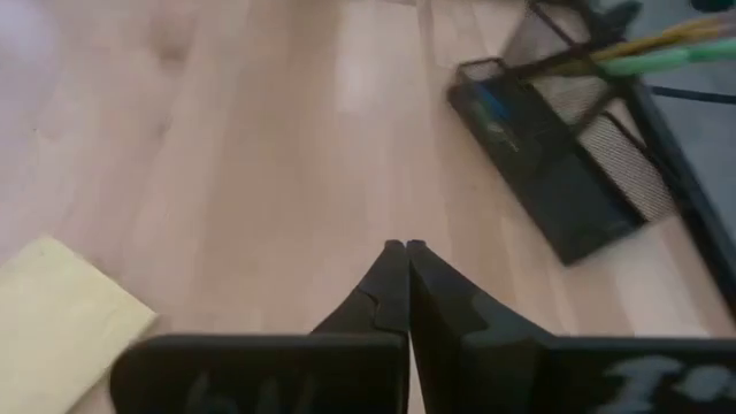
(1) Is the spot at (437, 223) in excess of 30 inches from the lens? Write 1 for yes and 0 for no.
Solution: 0
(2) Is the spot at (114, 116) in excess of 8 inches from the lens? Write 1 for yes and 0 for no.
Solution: 1
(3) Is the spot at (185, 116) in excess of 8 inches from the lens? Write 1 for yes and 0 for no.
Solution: 1
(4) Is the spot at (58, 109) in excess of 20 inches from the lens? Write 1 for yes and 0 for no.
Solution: 0
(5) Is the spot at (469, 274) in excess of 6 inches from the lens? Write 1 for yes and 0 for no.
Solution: 1
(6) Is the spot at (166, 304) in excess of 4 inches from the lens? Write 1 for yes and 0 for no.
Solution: 1
